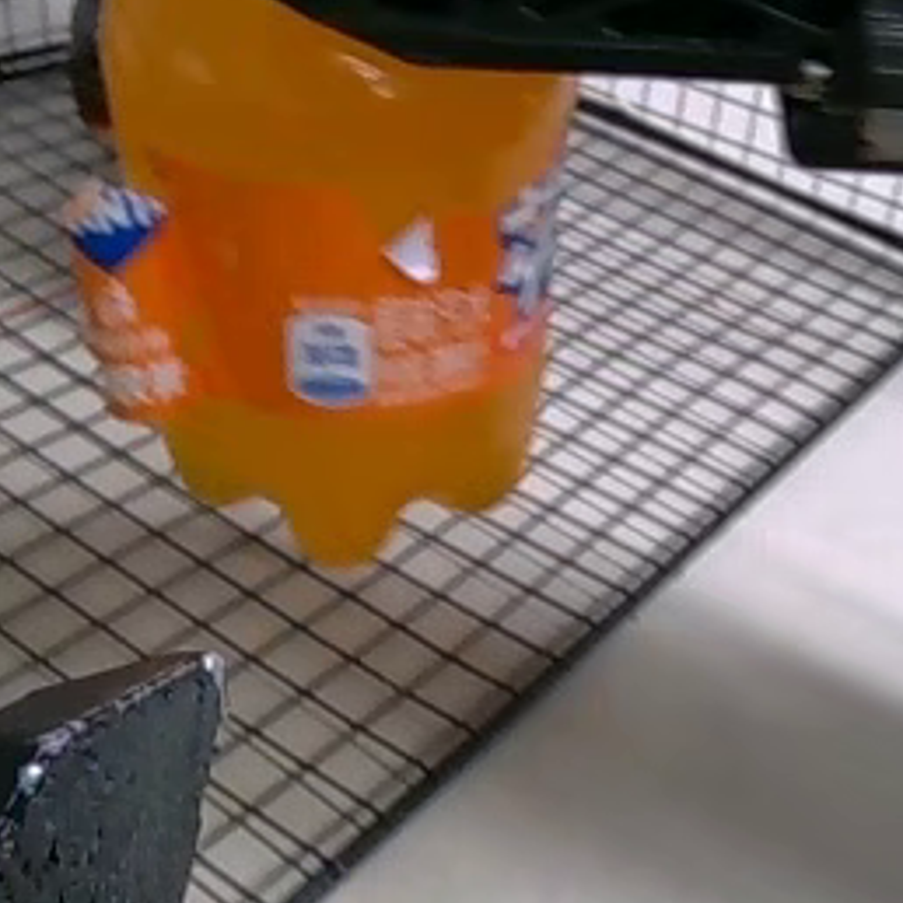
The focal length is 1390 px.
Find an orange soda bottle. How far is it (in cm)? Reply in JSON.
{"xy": [358, 201], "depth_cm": 18.9}
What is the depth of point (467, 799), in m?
0.227
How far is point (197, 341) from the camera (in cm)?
20.9
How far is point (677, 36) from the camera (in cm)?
14.3
